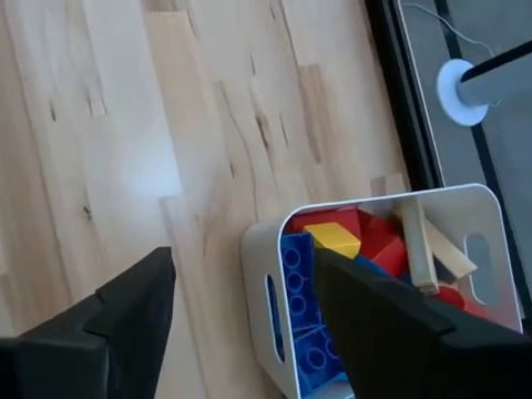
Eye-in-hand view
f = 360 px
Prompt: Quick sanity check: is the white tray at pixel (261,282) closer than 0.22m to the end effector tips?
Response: Yes.

